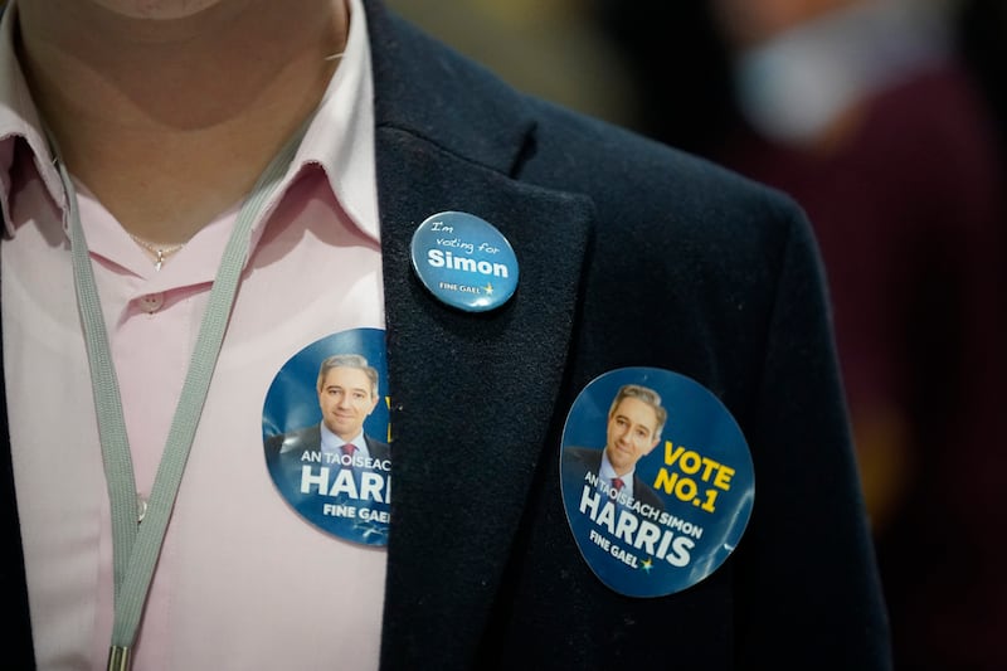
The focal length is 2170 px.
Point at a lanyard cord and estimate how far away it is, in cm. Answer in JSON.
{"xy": [186, 413], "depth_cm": 74.7}
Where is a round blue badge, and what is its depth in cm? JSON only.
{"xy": [653, 481], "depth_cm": 79.9}
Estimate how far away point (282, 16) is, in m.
0.797
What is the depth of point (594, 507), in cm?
78.8
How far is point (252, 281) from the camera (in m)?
0.777
